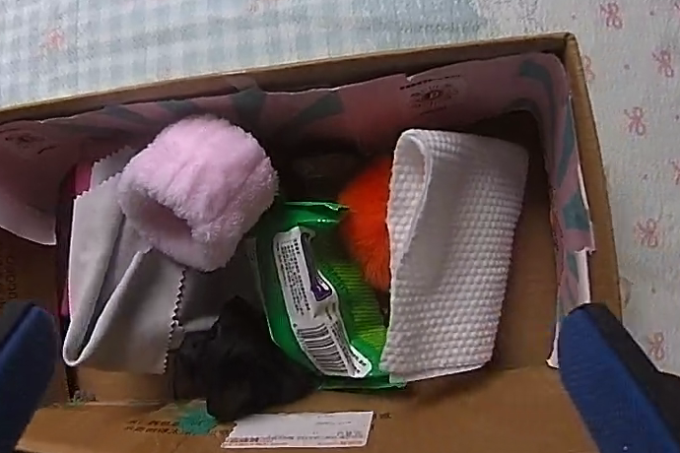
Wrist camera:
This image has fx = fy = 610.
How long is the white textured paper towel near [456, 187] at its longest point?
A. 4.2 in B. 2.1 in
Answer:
A.
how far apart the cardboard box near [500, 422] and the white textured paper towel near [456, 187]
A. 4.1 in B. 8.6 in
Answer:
A.
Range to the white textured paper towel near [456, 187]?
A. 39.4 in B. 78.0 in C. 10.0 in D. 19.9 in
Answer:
C.
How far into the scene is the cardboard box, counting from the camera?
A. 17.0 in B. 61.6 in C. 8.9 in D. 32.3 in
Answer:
C.
